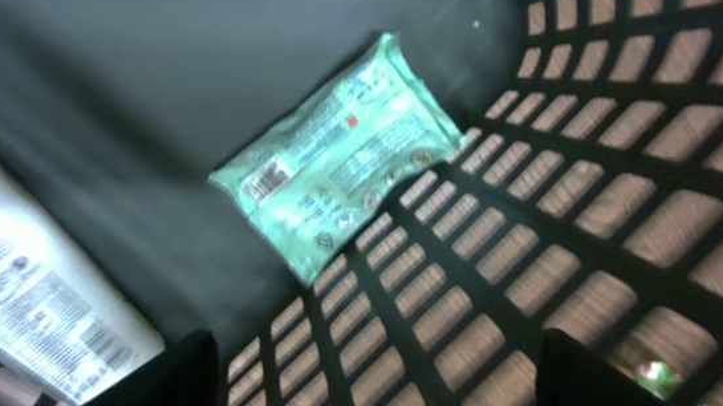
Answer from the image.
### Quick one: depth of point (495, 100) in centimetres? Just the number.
26.0

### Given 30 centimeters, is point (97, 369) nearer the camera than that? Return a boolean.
true

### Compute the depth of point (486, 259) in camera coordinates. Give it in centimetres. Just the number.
17.6

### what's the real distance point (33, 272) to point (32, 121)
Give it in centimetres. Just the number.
7.9

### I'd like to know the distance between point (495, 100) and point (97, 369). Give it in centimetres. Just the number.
26.6

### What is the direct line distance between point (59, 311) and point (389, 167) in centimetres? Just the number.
18.7

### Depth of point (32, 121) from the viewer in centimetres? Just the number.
22.9

